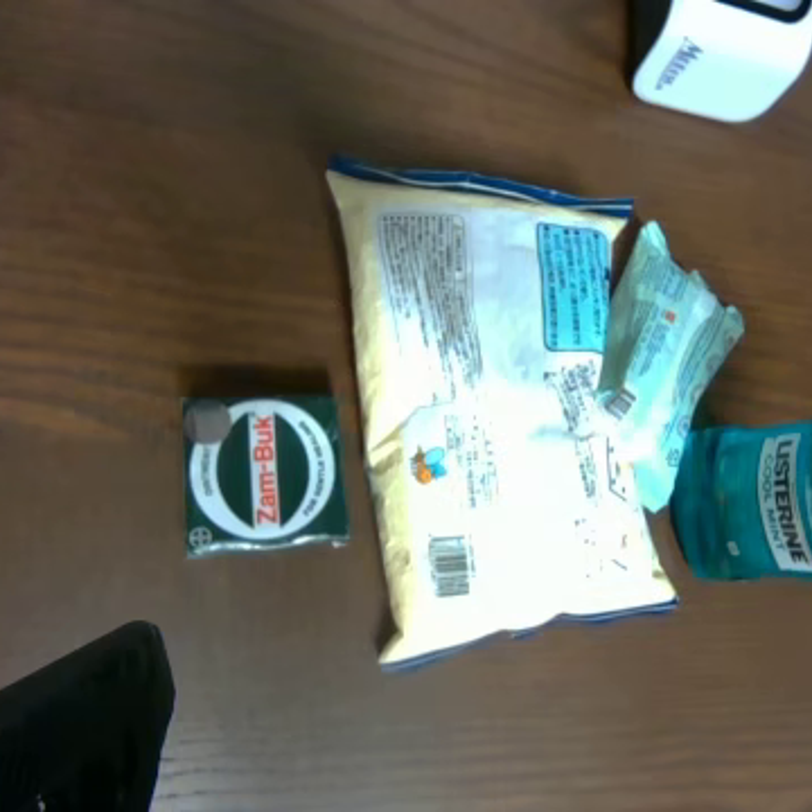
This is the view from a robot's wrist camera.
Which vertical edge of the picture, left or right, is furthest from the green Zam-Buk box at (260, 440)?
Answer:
right
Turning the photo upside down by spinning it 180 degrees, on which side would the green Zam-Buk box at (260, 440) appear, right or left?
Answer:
right
